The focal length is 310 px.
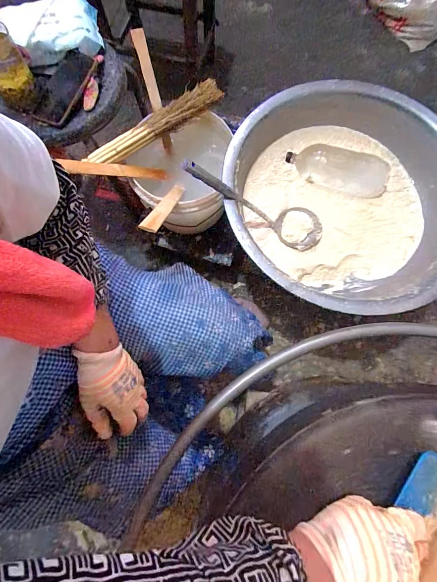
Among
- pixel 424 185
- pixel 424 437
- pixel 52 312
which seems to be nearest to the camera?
pixel 52 312

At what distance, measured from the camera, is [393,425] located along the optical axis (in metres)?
0.431

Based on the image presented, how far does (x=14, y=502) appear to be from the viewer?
0.439 metres

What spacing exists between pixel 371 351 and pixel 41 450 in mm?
868

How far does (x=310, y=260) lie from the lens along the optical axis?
0.715m

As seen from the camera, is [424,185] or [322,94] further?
[424,185]

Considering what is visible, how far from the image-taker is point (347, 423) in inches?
16.95

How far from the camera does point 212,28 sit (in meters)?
1.018

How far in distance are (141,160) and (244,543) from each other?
730mm

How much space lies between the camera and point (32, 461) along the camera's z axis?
17.71 inches

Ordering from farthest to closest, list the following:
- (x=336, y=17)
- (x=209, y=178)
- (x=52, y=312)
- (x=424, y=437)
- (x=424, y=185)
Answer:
(x=336, y=17) → (x=424, y=185) → (x=209, y=178) → (x=424, y=437) → (x=52, y=312)

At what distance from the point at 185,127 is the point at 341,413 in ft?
2.138

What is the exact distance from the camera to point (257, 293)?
3.273 ft

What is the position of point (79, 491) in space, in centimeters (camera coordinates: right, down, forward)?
(-19.7, 27.4, 48.3)

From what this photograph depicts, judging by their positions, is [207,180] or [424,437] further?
[207,180]

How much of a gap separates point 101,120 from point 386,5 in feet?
4.374

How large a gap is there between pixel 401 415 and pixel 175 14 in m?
1.361

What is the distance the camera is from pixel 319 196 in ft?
2.442

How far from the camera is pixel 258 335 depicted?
0.539m

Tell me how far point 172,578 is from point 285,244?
0.592 m

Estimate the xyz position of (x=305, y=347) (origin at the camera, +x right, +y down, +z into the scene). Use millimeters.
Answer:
(125, 74, 461)

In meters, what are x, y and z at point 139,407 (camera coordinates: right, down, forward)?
(-0.115, 0.162, 0.477)

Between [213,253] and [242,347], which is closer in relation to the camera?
[242,347]
